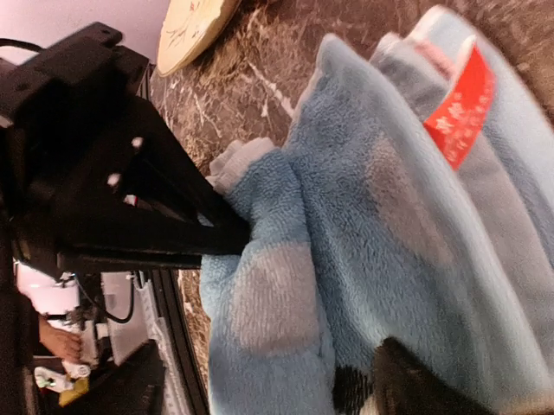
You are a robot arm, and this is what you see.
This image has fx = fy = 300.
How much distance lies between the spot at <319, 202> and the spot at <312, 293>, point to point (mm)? 34
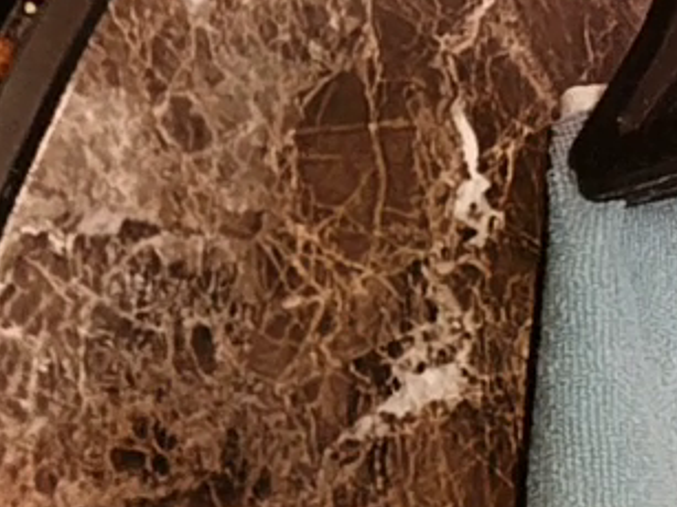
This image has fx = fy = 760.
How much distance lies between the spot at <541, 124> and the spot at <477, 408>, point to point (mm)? 71
